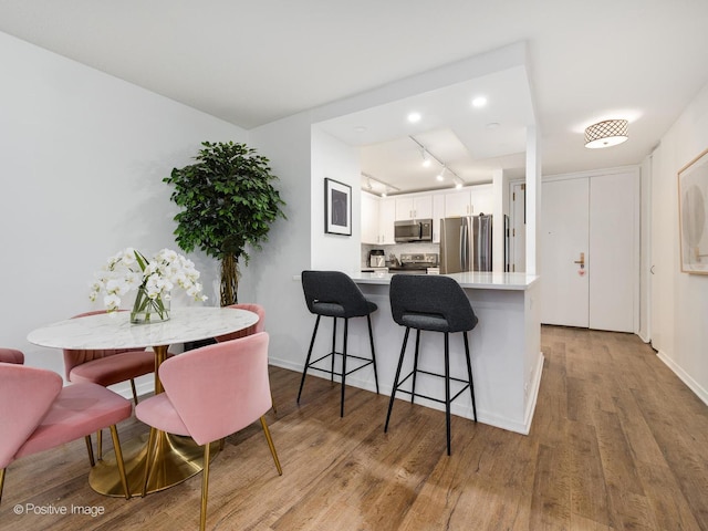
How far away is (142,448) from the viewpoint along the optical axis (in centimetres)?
186

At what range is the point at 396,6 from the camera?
1800mm

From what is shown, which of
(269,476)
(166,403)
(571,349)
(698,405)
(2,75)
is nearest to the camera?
(166,403)

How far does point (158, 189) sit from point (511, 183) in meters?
4.95

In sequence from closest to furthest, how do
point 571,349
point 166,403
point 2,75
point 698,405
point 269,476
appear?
1. point 166,403
2. point 269,476
3. point 2,75
4. point 698,405
5. point 571,349

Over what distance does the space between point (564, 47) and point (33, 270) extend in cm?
370

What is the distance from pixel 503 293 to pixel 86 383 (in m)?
2.35

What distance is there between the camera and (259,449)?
6.25ft

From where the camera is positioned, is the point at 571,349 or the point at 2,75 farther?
the point at 571,349

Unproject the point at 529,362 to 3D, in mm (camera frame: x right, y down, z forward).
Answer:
(1228, 678, 2334)

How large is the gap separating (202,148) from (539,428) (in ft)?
11.6

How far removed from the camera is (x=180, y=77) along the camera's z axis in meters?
2.56

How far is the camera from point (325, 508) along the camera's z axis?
4.78 ft

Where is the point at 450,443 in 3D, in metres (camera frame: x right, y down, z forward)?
(0.56, 1.03, 1.94)

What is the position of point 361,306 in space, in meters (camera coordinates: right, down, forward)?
(0.05, 0.29, 2.30)

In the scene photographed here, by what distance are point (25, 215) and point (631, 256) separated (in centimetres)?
646

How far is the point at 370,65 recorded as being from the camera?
7.73 ft

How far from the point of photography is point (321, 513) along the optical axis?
4.68ft

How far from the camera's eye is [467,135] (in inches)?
122

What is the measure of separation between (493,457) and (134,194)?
123 inches

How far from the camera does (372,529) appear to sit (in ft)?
4.41

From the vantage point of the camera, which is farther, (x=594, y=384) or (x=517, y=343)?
(x=594, y=384)

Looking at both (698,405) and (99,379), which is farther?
(698,405)
